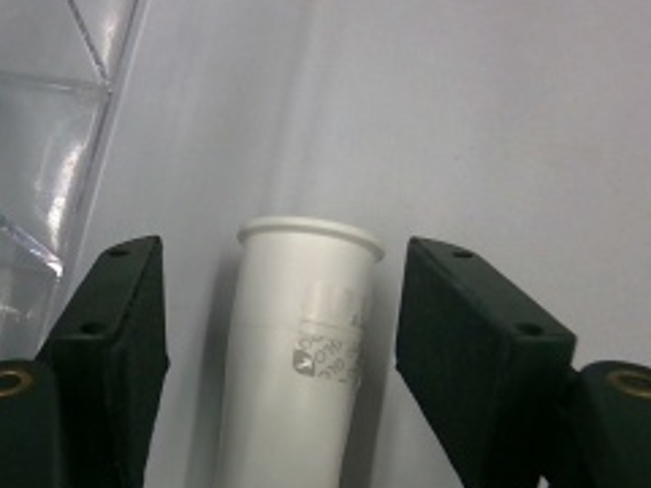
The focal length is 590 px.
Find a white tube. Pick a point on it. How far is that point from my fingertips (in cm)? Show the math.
Where the fingertips would meet: at (293, 319), depth ≈ 11.2 cm
White tube: at (310, 258), depth ≈ 9.6 cm
Ahead = object depth − fingertip depth = 9.6 − 11.2 = -1.6 cm
Right of the fingertips ≈ 0.1 cm
Down from the fingertips ≈ -1.0 cm
Distance = √(ahead² + right² + down²) = √((-1.6)² + 0.1² + (-1.0)²) = 1.9 cm
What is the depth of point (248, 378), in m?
0.095
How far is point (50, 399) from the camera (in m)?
0.066
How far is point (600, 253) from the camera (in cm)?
11.9
